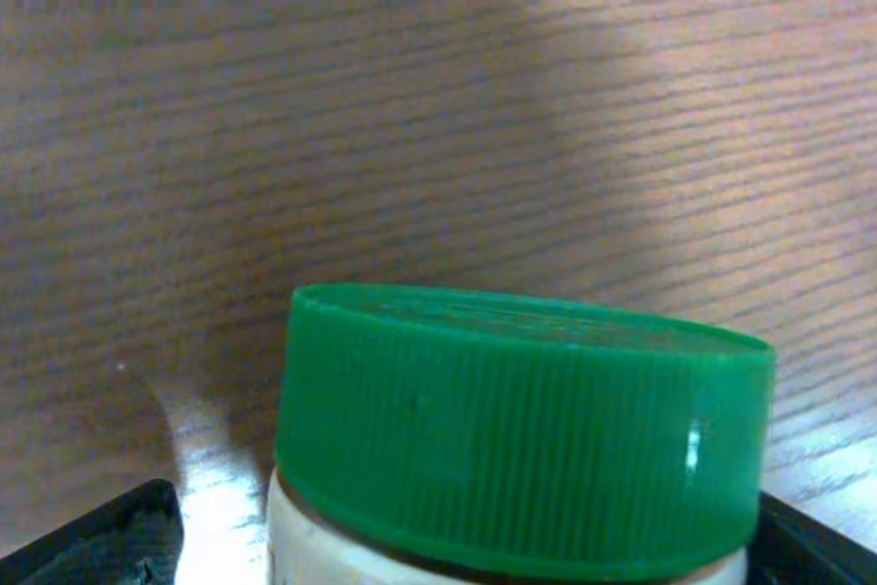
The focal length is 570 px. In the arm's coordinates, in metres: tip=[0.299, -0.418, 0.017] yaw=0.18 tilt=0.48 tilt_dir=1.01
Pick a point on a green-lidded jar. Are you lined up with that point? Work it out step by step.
Green-lidded jar: pixel (515, 434)
Where the gripper would land: (399, 466)
Offset right in the image: about -0.004 m
Offset up in the image: about 0.026 m
Image right, in the arm's axes = (cos(yaw), sin(yaw)) = (cos(0.18), sin(0.18)) = (0.984, 0.179)
Image up, in the arm's axes = (-sin(yaw), cos(yaw)) = (-0.179, 0.984)
Move = offset right * image right + offset up * image up = -0.004 * (0.984, 0.179) + 0.026 * (-0.179, 0.984) = (-0.009, 0.025) m
Target = tip + move = (0.299, -0.418) + (-0.009, 0.025) = (0.290, -0.393) m
Distance to move = sqrt((-0.009)^2 + 0.025^2) = 0.027 m
Lined up (within 0.02 m)? 0.027 >= 0.02, so no
